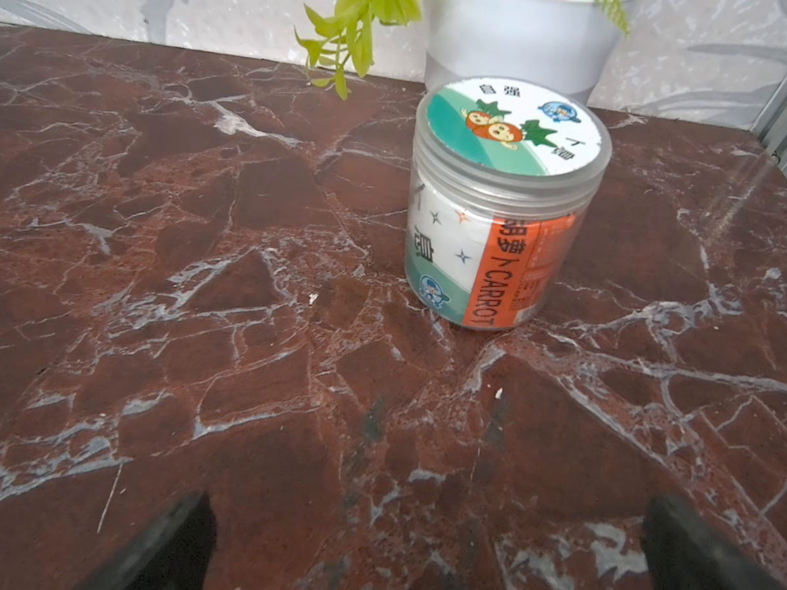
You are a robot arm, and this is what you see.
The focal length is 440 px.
Query: Question for the scene: gripper goes 5 in ahead in its facing direction — is the white flower pot near <517, 32> still beyond it?
Result: Yes
Query: Tell me the along-axis distance from the gripper's tips to the carrot-labelled jar near <504, 222>.
Result: 4.0 in forward.
Query: lateral offset of the carrot-labelled jar near <504, 222> from the gripper fingers?
Result: Roughly 1.4 in to the right for the carrot-labelled jar near <504, 222>.
Query: How far do the fingertips need to slide left or right to match up with the white flower pot near <517, 32>?
Result: It comes to 2.0 in to the right.
Query: Need the vertical delta between the gripper's pointing axis and the carrot-labelled jar near <504, 222> in end-effector coordinates.
Result: Looks like 0.9 in up.
